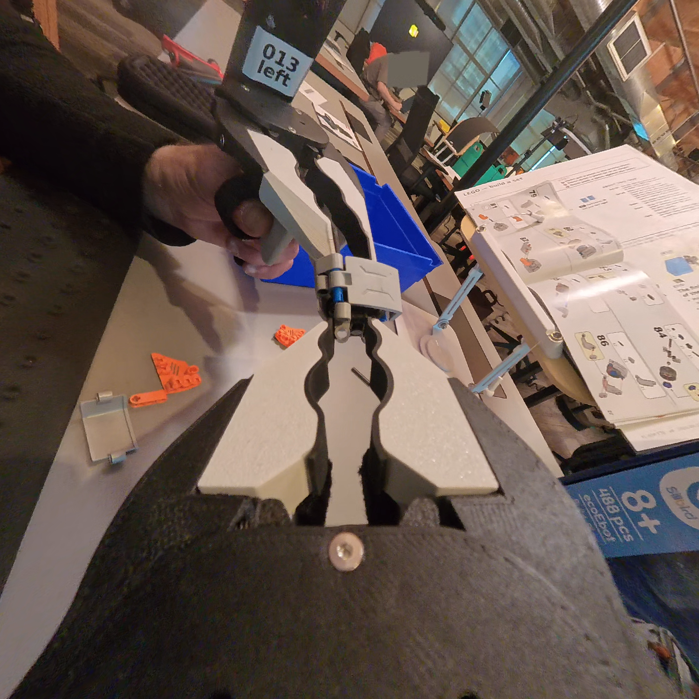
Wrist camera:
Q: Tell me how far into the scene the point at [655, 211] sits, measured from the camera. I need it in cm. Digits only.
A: 38.7
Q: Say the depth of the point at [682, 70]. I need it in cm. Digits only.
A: 430.5
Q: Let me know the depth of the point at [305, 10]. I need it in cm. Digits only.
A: 16.8
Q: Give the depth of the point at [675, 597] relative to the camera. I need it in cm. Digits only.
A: 22.0
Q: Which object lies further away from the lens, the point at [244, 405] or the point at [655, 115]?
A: point at [655, 115]
